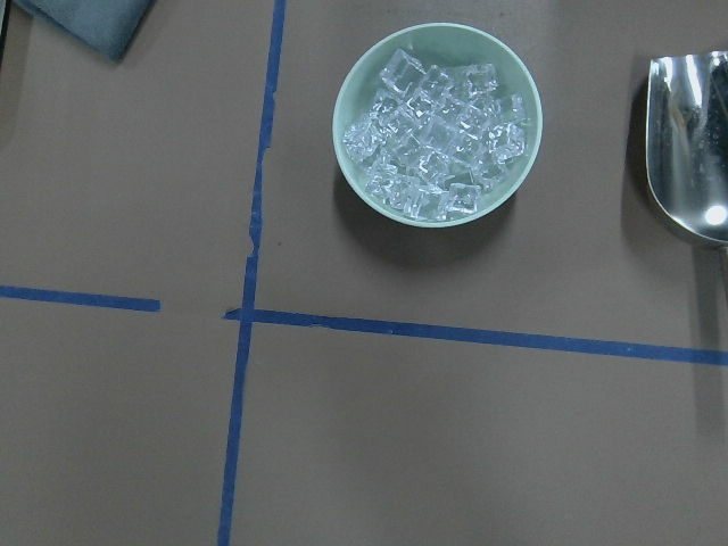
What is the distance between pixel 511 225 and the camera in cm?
38.8

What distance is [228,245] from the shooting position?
41.5 cm

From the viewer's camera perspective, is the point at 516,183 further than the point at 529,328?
No

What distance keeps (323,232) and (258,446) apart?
0.562ft

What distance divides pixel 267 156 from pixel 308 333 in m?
0.143

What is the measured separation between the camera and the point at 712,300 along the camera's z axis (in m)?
0.368

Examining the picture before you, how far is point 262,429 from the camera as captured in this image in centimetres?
40.4

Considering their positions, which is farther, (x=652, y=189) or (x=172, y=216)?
(x=172, y=216)

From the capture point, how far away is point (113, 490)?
416mm

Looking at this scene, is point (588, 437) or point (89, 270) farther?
point (89, 270)

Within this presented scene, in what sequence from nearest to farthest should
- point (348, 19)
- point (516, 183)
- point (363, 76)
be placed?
1. point (516, 183)
2. point (363, 76)
3. point (348, 19)

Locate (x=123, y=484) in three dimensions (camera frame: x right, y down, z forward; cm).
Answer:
(-19.1, 16.8, 41.5)

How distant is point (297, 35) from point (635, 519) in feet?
1.434

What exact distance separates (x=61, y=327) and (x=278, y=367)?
0.184m

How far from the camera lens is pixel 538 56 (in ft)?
1.288

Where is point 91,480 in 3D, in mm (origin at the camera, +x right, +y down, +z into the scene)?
(-218, 167, 418)

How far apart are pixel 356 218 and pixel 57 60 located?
0.953ft

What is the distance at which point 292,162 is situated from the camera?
0.411 m

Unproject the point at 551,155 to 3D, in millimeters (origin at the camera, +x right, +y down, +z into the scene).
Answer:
(137, -86, 388)

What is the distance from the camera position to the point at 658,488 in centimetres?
36.6

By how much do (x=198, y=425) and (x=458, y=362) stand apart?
207 millimetres

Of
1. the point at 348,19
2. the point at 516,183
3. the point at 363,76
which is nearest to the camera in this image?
the point at 516,183

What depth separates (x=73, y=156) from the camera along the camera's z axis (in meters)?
0.435
